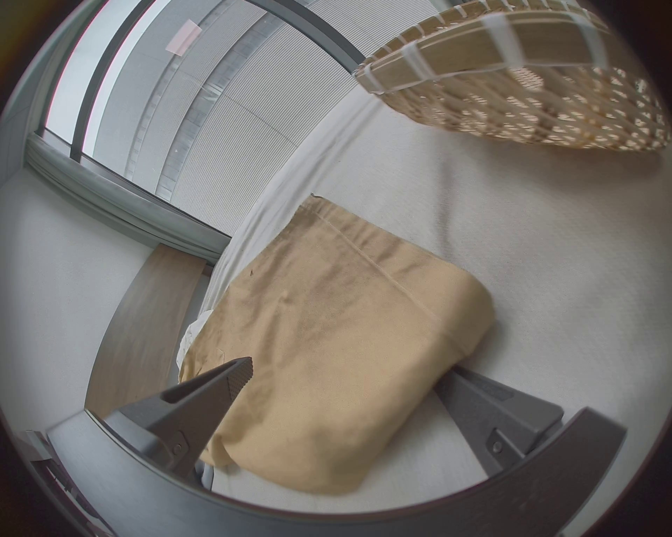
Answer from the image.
Input: Compare the depth of the spot at pixel (281,350) and the spot at pixel (446,185). Which is farther?
Output: The spot at pixel (281,350)
Input: What is the depth value of the spot at pixel (219,250), in cm?
Output: Approx. 116 centimeters
Input: Could you figure out which of the spot at pixel (191,223) and the spot at pixel (270,398) is farther away?
Output: The spot at pixel (191,223)
Input: Looking at this photo, would you say the spot at pixel (349,155) is nearer to the camera than the spot at pixel (196,217)? (Y/N)
Output: Y
Input: Judging from the image, how far is the spot at pixel (191,223) from the spot at pixel (219,250), in cm?
Output: Approx. 27 centimeters
